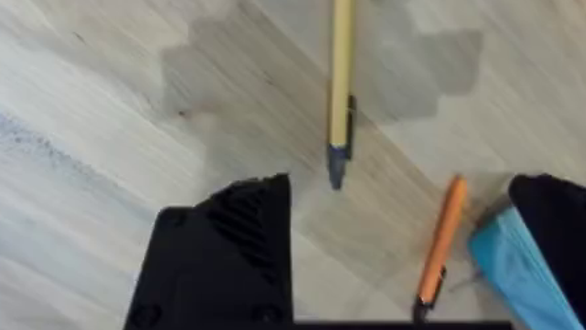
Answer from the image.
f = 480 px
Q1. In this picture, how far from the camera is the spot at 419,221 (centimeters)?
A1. 35.6

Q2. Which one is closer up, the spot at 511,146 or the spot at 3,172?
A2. spot at 3,172

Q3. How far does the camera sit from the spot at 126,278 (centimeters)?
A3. 33.7

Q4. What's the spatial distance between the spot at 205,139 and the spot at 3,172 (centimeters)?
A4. 11.8

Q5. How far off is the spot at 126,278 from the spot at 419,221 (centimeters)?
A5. 21.3

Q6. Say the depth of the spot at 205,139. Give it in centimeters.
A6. 29.3

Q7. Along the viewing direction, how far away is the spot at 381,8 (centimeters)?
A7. 27.1

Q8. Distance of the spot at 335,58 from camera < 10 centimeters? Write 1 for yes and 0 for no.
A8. 0

